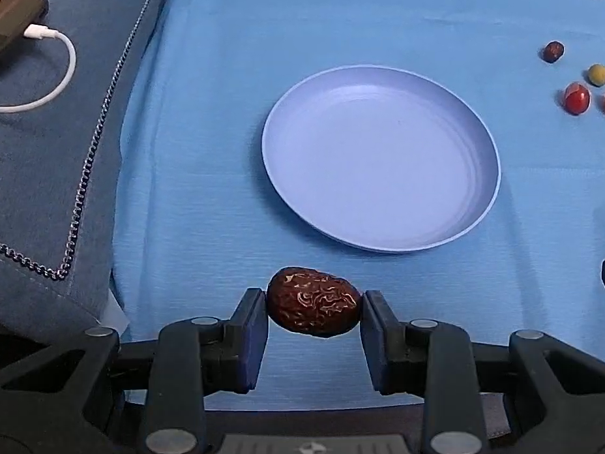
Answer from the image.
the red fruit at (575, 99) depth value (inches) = 17.9
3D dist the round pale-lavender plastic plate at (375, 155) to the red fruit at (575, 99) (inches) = 9.2
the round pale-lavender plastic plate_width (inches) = 7.8
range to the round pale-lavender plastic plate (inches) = 16.2
